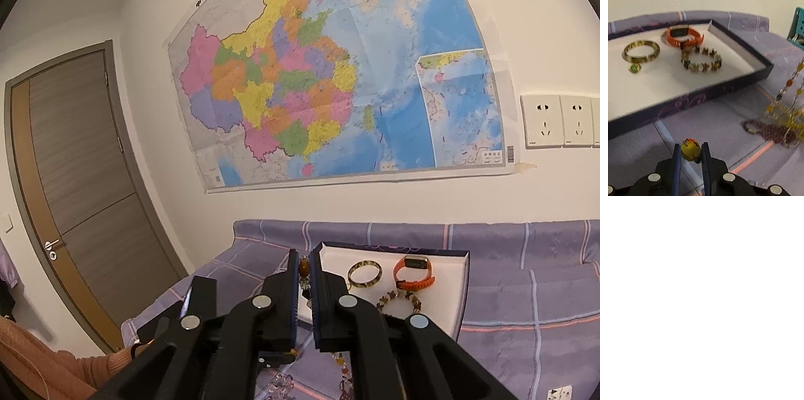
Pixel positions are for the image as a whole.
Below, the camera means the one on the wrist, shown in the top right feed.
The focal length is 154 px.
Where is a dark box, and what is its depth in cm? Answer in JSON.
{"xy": [664, 109], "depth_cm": 15.8}
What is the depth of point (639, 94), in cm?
18.6
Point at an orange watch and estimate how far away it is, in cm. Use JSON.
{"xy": [683, 35], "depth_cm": 28.6}
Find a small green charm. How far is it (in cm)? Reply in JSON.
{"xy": [635, 68], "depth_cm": 20.6}
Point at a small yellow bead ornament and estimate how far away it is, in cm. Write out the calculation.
Pixel: (690, 152)
Opposite edges: (691, 138), (691, 161)
Apparent size = 161 - 138 = 23 px
True size ≈ 2.0 cm
Distance = focal length * true size / apparent size = 154 * 2.0 / 23 = 13.4 cm
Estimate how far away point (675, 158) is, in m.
0.100
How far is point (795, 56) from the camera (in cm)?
34.8
